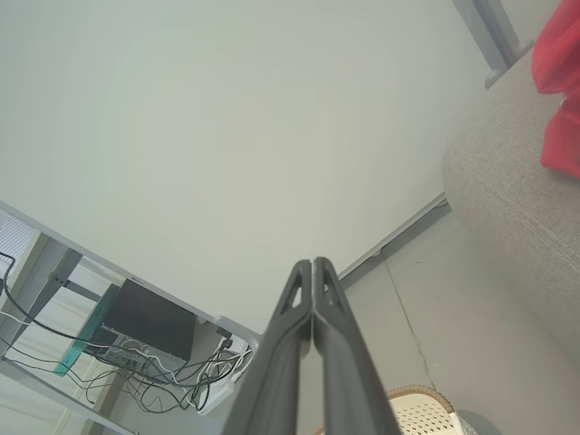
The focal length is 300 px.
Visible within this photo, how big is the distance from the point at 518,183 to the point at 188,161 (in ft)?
1.924

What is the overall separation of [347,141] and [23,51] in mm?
620

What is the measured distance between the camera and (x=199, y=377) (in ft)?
4.128

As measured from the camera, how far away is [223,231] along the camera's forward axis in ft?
2.446

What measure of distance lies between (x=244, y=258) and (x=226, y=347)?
0.569 metres

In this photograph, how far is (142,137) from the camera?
62.1 centimetres

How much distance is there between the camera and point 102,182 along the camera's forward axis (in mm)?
666

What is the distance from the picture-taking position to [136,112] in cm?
59.6

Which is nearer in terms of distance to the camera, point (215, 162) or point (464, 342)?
point (464, 342)

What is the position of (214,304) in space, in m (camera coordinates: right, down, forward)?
(-0.215, 0.251, 0.870)

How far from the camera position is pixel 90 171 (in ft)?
2.144

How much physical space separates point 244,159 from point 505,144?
1.604ft

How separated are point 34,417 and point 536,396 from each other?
3.001 meters

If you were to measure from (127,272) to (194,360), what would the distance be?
84.0 cm

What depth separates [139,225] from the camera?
726mm

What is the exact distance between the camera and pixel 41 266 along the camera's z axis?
2.930 feet

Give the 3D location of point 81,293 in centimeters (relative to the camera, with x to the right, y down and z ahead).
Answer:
(-105.7, 38.9, 156.1)

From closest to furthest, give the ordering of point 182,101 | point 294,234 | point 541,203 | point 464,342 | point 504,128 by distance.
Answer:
point 541,203
point 504,128
point 464,342
point 182,101
point 294,234

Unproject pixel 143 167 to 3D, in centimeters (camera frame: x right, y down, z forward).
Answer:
(-31.2, -10.6, 65.4)

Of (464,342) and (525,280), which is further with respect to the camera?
(464,342)

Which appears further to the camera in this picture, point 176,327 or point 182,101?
point 176,327

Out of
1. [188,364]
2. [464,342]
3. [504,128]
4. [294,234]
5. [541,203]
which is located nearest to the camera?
[541,203]

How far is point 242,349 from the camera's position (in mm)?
1103
